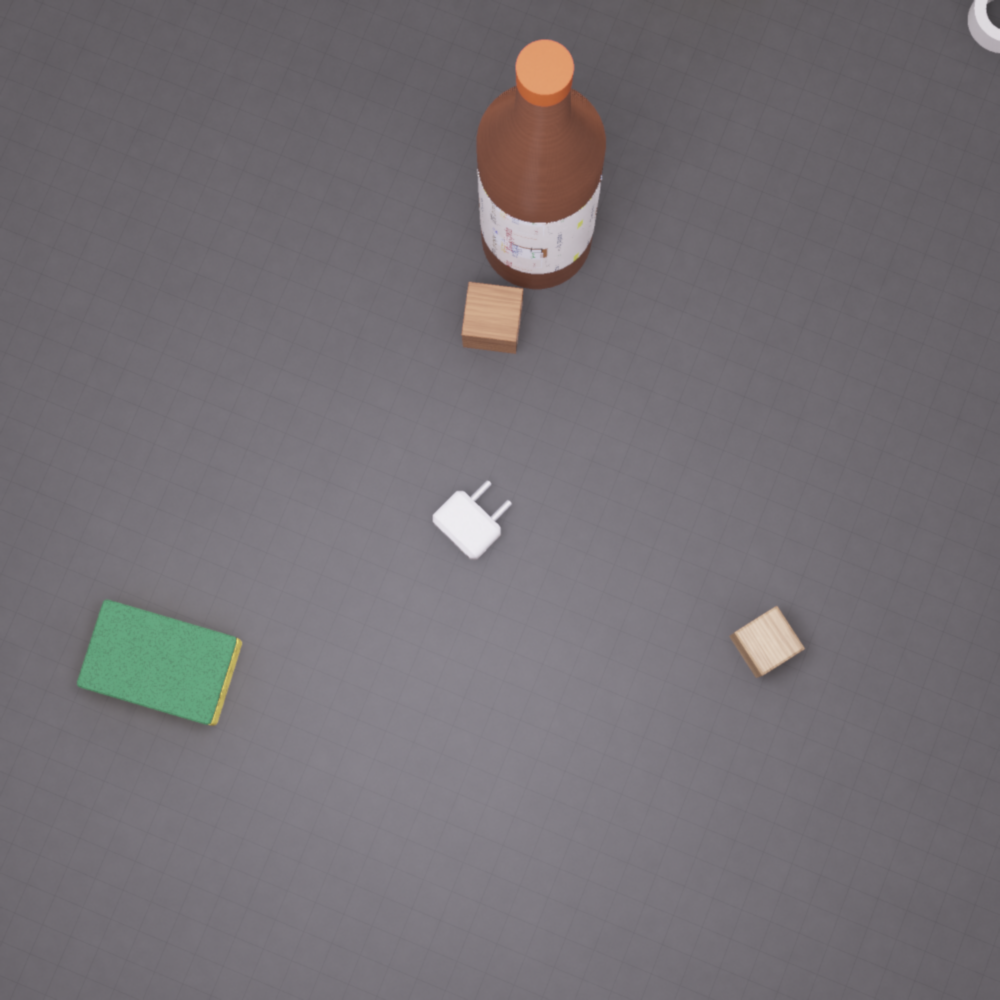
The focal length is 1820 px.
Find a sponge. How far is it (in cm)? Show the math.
Location: (159, 662)
Edges: (90, 642), (229, 683)
Apparent size = sqrt((229 - 90)**2 + (683 - 642)**2) = 145 px
True size ~ 9.4 cm
Depth = focal length * true size / apparent size = 1820 * 9.4 / 145 = 118.0 cm
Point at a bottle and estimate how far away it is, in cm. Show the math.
Location: (539, 172)
Edges: (477, 164), (602, 164)
Apparent size = 602 - 477 = 125 px
True size ~ 7.3 cm
Depth = focal length * true size / apparent size = 1820 * 7.3 / 125 = 106.3 cm
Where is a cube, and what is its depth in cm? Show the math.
Location: (766, 642)
Edges: (743, 657), (790, 627)
Apparent size = sqrt((790 - 743)**2 + (657 - 627)**2) = 56 px
True size ~ 3.6 cm
Depth = focal length * true size / apparent size = 1820 * 3.6 / 56 = 117.0 cm
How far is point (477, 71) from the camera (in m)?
1.27
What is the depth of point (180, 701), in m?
1.18
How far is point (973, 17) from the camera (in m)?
1.26
